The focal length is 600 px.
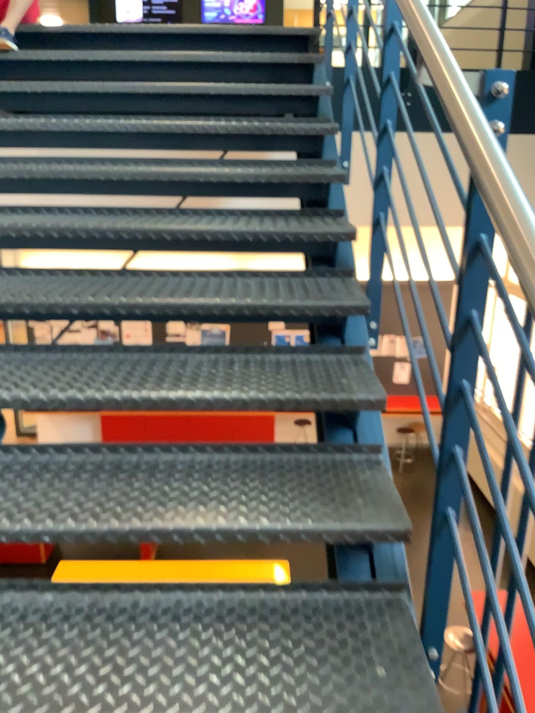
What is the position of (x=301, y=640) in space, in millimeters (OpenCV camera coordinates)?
(66, 555, 1146)

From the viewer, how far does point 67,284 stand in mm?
1783

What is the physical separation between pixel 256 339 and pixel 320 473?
1.68 feet

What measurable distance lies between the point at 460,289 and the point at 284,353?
2.19 feet

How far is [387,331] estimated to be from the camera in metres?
1.69

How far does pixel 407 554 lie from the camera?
130 cm

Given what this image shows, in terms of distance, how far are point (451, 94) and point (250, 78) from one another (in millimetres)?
2452

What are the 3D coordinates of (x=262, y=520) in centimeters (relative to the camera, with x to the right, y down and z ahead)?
(-1, 36, 126)

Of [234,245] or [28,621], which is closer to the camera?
[28,621]

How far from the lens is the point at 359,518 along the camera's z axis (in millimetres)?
1278

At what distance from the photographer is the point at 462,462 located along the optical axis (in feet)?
3.65

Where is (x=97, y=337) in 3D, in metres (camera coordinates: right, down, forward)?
(-0.49, -0.03, 1.75)

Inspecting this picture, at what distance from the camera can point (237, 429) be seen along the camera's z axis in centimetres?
163

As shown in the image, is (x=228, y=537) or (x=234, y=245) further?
(x=234, y=245)

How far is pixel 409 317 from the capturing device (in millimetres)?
1545

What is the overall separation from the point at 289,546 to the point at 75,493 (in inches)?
19.4

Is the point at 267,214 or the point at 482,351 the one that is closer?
the point at 482,351

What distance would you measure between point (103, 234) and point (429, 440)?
1.34 m

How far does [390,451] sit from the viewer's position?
4.50ft

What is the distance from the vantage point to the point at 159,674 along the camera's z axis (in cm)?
108

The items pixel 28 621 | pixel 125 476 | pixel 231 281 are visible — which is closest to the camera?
pixel 28 621

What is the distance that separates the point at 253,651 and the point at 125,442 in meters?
0.60

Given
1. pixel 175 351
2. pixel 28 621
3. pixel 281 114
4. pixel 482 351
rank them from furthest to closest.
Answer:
pixel 281 114
pixel 175 351
pixel 28 621
pixel 482 351
